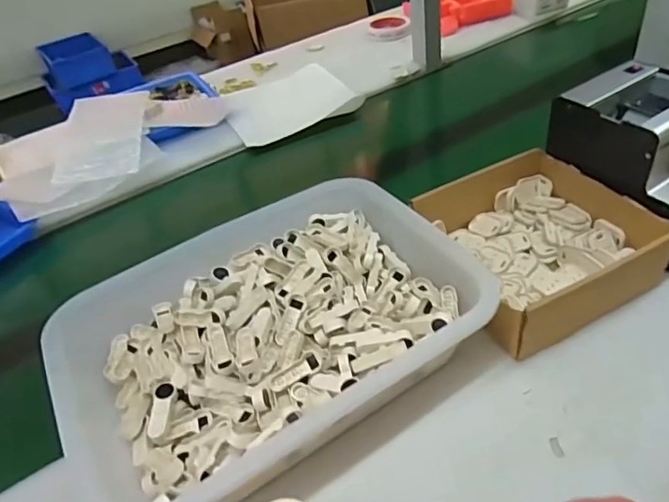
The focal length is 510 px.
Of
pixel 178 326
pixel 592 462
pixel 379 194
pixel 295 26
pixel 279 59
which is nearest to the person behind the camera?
pixel 592 462

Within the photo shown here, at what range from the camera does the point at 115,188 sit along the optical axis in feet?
2.566

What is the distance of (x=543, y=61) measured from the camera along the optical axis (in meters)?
1.147

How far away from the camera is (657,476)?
0.367 metres

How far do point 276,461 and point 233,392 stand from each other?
75mm

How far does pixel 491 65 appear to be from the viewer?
113.3 centimetres

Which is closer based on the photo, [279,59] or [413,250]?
[413,250]

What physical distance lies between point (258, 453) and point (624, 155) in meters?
0.441

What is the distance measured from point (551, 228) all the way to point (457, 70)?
68.1 centimetres

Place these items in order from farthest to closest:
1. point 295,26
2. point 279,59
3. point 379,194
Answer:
point 295,26
point 279,59
point 379,194

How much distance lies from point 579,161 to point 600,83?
0.287ft

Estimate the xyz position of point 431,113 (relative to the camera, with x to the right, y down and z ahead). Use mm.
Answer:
(206, -292, 1083)

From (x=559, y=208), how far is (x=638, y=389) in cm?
22.6

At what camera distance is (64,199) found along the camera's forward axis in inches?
30.19

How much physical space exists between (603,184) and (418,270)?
0.220m

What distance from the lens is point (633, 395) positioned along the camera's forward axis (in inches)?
16.50

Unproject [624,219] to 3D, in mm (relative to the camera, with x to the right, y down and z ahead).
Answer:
(302, -33, 514)

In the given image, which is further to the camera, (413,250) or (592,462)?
(413,250)

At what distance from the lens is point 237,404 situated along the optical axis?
441 millimetres

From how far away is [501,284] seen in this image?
1.672 ft

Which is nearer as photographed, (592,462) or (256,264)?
(592,462)

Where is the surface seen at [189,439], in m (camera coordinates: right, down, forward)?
(-0.119, 0.155, 0.423)

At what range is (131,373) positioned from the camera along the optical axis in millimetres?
474
